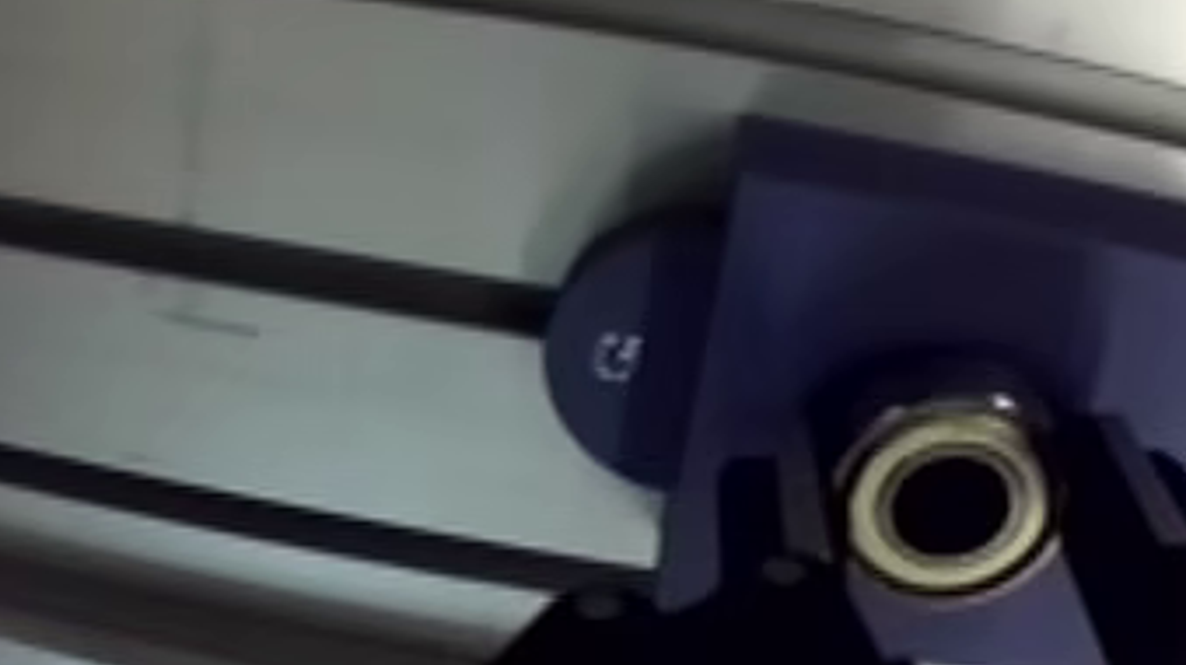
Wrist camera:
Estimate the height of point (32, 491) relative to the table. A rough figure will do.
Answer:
0 cm
